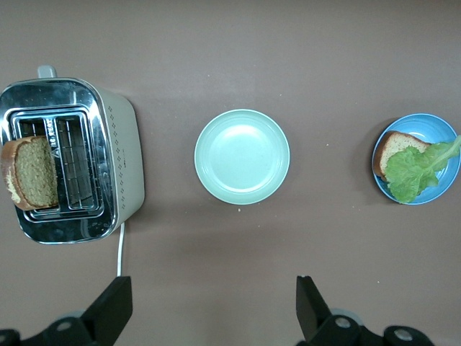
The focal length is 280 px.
Operator: Does the bread at (27, 162) have to move left or right to be centred horizontally in the picture?
Robot: right
Operator: Determine whether the toaster at (87, 122) lies to the right or left of the gripper in image coordinates.
Robot: left
